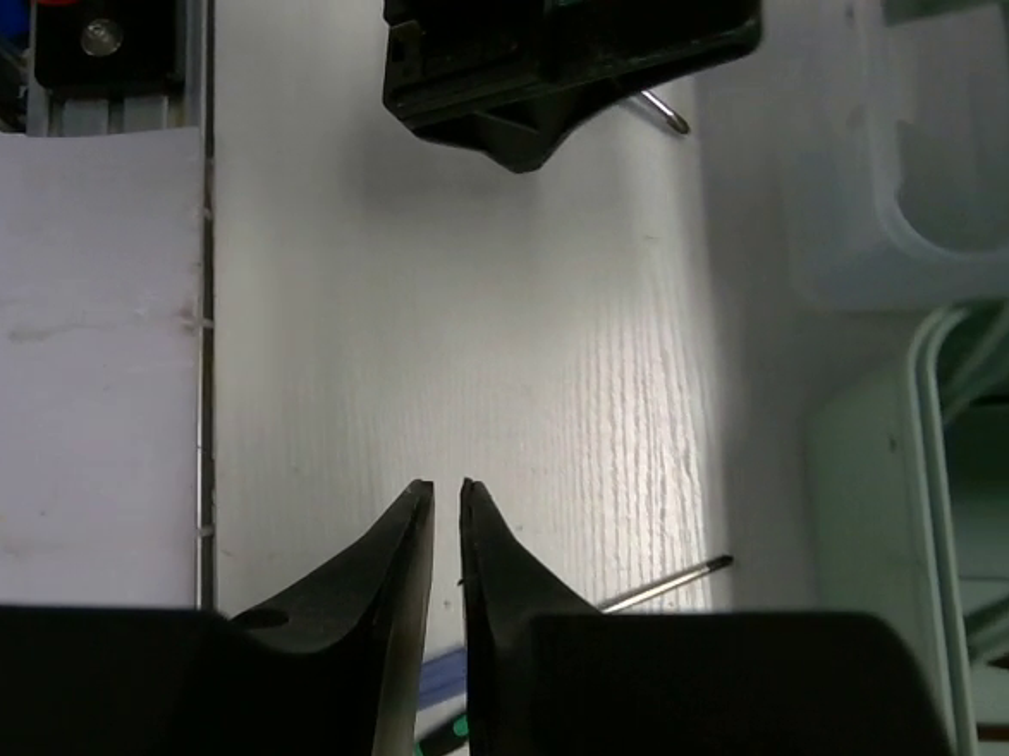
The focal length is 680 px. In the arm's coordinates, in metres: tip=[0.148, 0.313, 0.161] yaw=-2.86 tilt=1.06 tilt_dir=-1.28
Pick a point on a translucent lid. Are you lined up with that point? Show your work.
Translucent lid: at (922, 207)
Where the gripper would land if it went straight down: (467, 518)
Gap right in the image ≈ 0.209 m
Gap up in the image ≈ 0.142 m
Image right, in the arm's axes = (cos(yaw), sin(yaw)) = (cos(-2.86), sin(-2.86)) = (-0.961, -0.278)
Image up, in the arm's axes = (-sin(yaw), cos(yaw)) = (0.278, -0.961)
Move = gap right × image right + gap up × image up = 0.209 × (-0.961, -0.278) + 0.142 × (0.278, -0.961) = (-0.161, -0.195) m
Goal = tip + move = (0.148, 0.313) + (-0.161, -0.195) = (-0.013, 0.118) m
Length of the move = √((-0.161)² + (-0.195)²) = 0.253 m
Lined up (within 0.02 m)? 0.253 ≥ 0.02, so no
